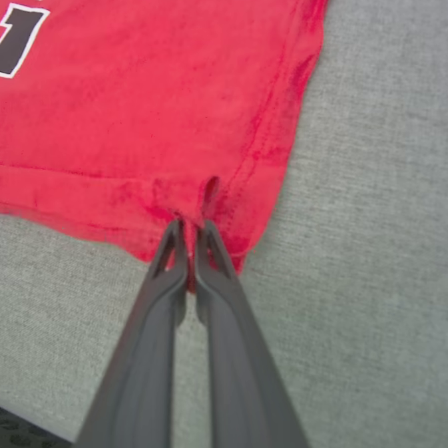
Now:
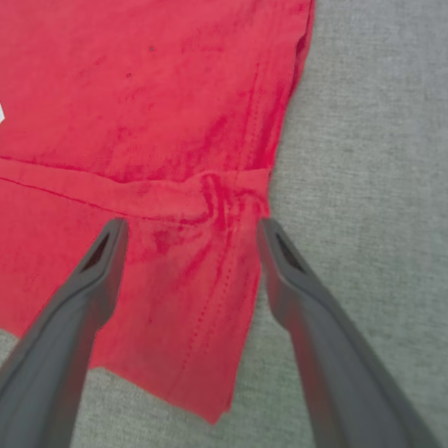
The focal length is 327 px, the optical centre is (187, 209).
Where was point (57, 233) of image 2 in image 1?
[135, 41]
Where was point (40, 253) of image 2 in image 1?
[119, 57]
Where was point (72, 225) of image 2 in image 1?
[149, 35]
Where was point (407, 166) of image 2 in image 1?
out of view
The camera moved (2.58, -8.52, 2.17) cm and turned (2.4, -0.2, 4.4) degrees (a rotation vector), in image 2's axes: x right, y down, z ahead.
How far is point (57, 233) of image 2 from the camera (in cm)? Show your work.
In image 1: (135, 41)
Lens distortion: small
With the camera's turn undone = (135, 41) rotated by (-2.4, 0.2, -4.4) degrees = (125, 62)
Shift in y = 62 - 233 = -171 px
Pixels from centre = 62 - 209 = -147 px
Depth = (focal length × move down - pixels from centre × move ahead) / shift = (327 × (-8.52) - (-147) × 2.17) / (-171) = (-2786.04 - (-318.99)) / (-171) = -2467.05 / (-171) = 14.4 cm
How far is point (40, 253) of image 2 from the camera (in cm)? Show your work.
In image 1: (119, 57)
Lens distortion: small
With the camera's turn undone = (119, 57) rotated by (-2.4, 0.2, -4.4) degrees = (111, 79)
Shift in y = 79 - 253 = -174 px
Pixels from centre = 79 - 209 = -130 px
Depth = (focal length × move down - pixels from centre × move ahead) / shift = (327 × (-8.52) - (-130) × 2.17) / (-174) = (-2786.04 - (-282.1)) / (-174) = -2503.94 / (-174) = 14.4 cm
